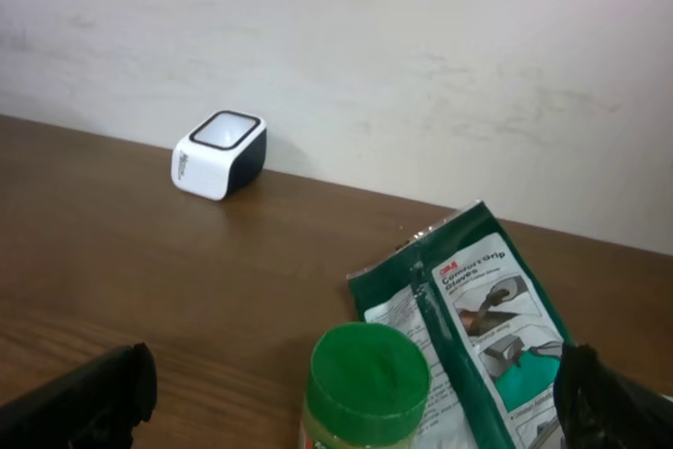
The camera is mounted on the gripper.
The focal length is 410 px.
From the hand's current position, the jar at column 368, row 384 is to the right.
The along-axis distance from the fingertips to the jar at column 368, row 384 works out to 8.1 cm.
